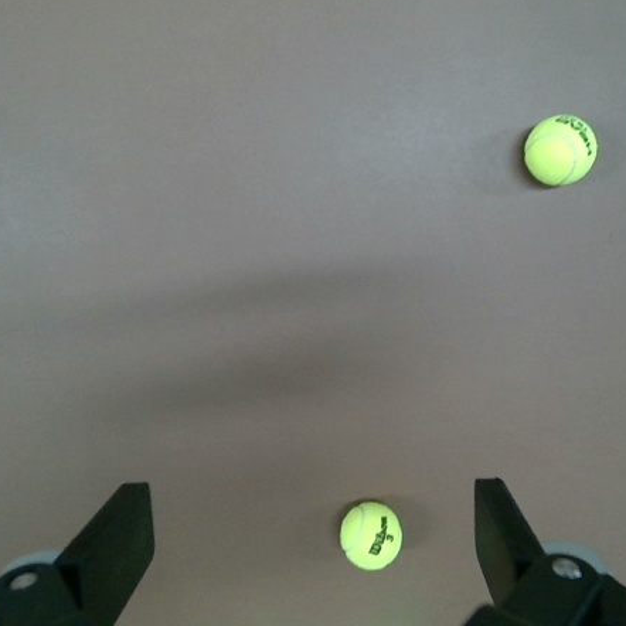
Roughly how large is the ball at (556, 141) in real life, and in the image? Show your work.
Actual size: about 6.5 cm
Edges: (545, 119), (575, 180)
Size in pixels = sqrt((575 - 545)^2 + (180 - 119)^2) = 68 px
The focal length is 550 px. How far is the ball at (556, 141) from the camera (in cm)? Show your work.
Depth = focal length * actual size / size in pixels = 550 * 6.5 / 68 = 52.6 cm
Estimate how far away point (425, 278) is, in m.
0.587
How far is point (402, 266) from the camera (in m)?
0.586
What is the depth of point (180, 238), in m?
0.586
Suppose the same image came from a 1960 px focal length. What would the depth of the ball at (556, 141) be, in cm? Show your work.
Depth = focal length * actual size / size in pixels = 1960 * 6.5 / 68 = 187.4 cm
